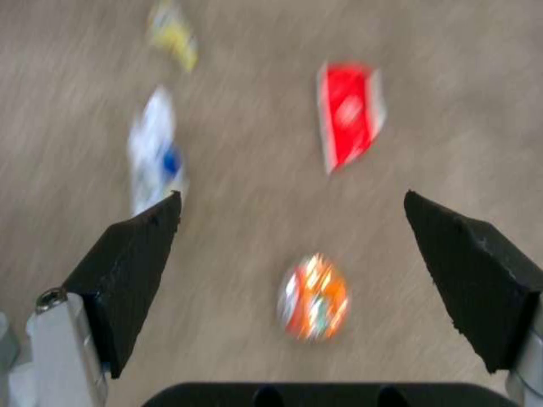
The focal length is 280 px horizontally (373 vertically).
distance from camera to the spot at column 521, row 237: 606mm.
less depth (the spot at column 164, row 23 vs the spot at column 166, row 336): The spot at column 166, row 336.
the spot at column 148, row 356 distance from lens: 396mm.
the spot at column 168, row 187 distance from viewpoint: 400mm.
